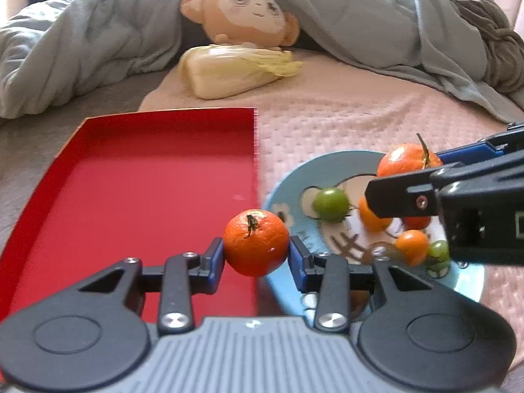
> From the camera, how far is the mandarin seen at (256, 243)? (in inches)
5.3 inches.
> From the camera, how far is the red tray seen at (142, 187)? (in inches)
10.5 inches.
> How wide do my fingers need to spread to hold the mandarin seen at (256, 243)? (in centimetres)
3.5 centimetres.
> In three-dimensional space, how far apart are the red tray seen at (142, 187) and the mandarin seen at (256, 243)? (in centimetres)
17.8 centimetres.
